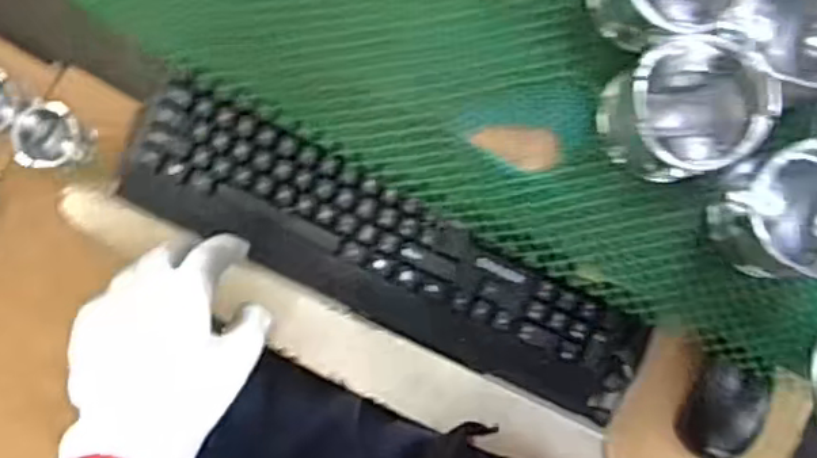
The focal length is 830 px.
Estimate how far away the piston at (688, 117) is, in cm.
57.7
